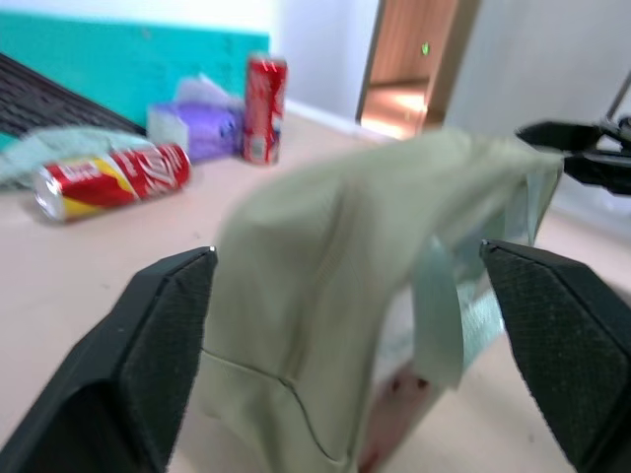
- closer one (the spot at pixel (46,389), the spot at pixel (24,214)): spot at pixel (46,389)
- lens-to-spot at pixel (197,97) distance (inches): 20.2
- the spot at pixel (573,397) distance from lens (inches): 2.7
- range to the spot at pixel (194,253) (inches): 3.9
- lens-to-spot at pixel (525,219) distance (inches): 7.6
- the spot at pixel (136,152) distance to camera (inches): 15.7
